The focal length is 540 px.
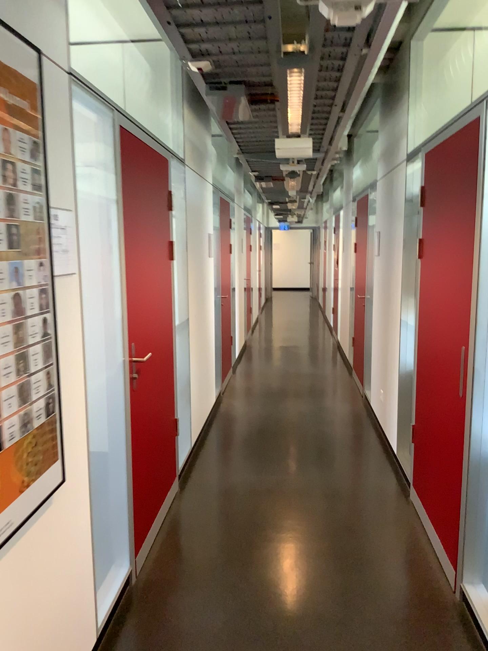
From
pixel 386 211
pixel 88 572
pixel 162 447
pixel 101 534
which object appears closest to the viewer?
pixel 88 572

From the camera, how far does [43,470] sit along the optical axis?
5.20 feet

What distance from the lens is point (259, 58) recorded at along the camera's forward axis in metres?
2.11

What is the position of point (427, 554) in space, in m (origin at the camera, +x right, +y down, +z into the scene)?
(0.95, 1.21, 2.78)

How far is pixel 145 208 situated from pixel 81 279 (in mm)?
834

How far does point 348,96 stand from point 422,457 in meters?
1.94

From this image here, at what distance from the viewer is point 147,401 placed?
2832mm

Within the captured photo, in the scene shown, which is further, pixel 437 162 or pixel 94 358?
pixel 437 162

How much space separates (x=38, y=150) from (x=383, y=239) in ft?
10.2

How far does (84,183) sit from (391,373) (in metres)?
2.74

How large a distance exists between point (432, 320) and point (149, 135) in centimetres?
168

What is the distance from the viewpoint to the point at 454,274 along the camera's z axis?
2.55 metres

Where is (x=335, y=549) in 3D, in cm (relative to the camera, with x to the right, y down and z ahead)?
(49, 121, 285)

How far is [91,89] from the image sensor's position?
2.01 metres

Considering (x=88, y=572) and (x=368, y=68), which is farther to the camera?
(x=368, y=68)

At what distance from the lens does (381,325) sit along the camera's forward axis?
4.30 meters

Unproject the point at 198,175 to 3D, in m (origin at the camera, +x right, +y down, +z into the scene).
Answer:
(-0.36, -1.16, 4.41)

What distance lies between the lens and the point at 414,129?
12.1 feet

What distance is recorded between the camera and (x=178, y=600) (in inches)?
96.3

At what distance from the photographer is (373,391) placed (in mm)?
4836

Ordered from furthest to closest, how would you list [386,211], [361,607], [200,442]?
[200,442] > [386,211] > [361,607]

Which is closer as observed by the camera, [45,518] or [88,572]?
[45,518]

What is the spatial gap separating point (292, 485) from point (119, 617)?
1553 mm
